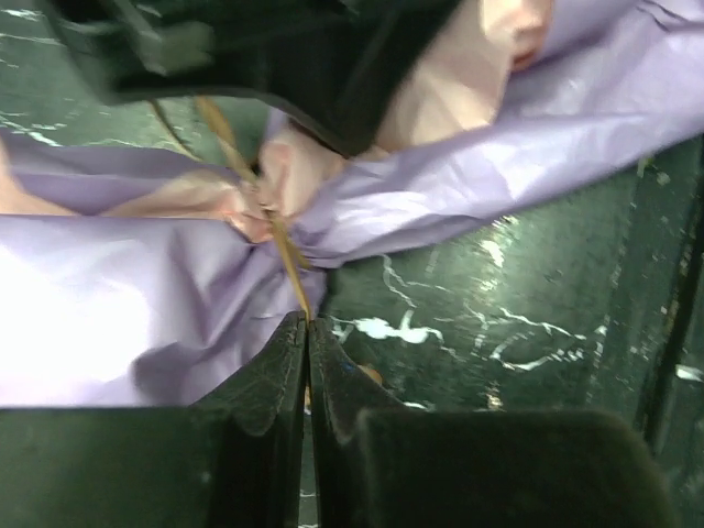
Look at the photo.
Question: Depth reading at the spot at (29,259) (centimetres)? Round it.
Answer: 12cm

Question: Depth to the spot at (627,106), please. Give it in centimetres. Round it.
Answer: 17cm

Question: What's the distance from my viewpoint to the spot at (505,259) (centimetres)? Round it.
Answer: 20cm

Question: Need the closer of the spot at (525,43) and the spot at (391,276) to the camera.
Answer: the spot at (525,43)

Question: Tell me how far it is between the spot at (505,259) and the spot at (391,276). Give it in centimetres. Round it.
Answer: 5cm

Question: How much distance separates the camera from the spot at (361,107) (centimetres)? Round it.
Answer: 16cm

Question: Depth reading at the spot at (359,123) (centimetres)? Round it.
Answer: 17cm

